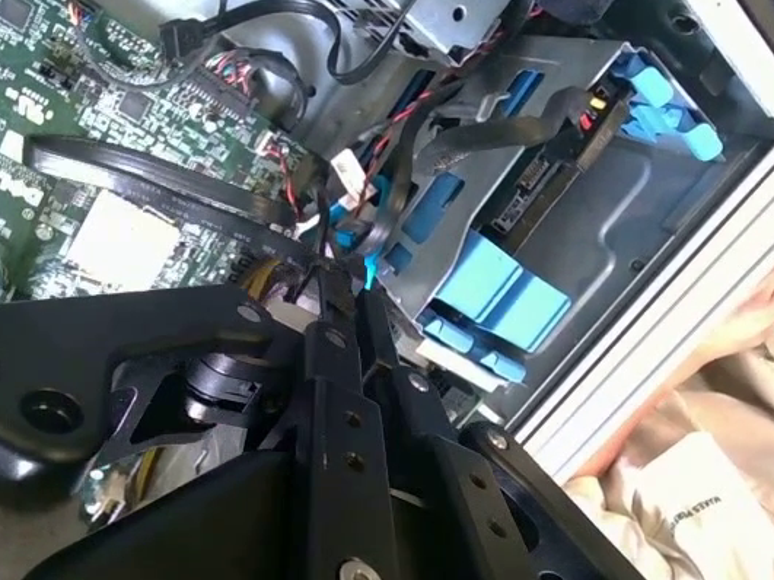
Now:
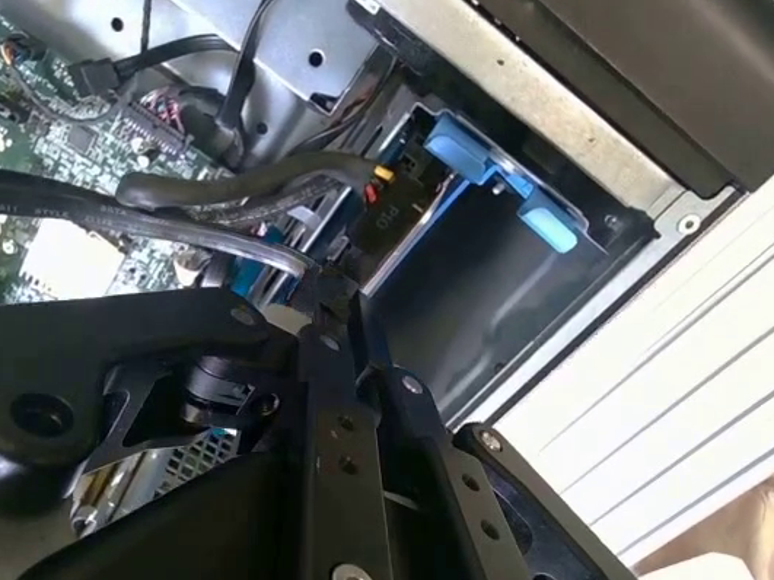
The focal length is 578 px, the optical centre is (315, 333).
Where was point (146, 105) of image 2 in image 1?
[212, 69]
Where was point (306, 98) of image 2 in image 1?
[445, 51]
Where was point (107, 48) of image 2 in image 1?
[159, 10]
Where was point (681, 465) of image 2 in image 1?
[625, 362]
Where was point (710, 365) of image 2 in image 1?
hidden
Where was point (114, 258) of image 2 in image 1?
[169, 232]
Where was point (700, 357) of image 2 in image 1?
hidden
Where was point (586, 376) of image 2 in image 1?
hidden
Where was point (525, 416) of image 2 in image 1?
hidden
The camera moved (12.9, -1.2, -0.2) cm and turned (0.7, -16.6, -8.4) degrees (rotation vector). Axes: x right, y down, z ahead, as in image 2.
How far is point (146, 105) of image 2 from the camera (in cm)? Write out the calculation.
Same point in image 1: (212, 69)
Lens distortion: small
Without the rotation = (212, 69) rotated by (-0.7, 16.6, 8.4) degrees = (419, 78)
Shift in x = 419 - 146 = 273 px
Pixels from centre = 419 - 315 = 104 px
Depth = (focal length × move right - pixels from centre × move ahead) / shift = (578 × 12.9 - 104 × (-0.2)) / 273 = (7456.2 - (-20.8)) / 273 = 7477 / 273 = 27.4 cm
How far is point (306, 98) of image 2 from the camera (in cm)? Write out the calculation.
Same point in image 1: (445, 51)
Lens distortion: small
Without the rotation = (445, 51) rotated by (-0.7, 16.6, 8.4) degrees = (684, 62)
Shift in x = 684 - 306 = 378 px
Pixels from centre = 684 - 315 = 369 px
Depth = (focal length × move right - pixels from centre × move ahead) / shift = (578 × 12.9 - 369 × (-0.2)) / 378 = (7456.2 - (-73.8)) / 378 = 7530 / 378 = 19.9 cm
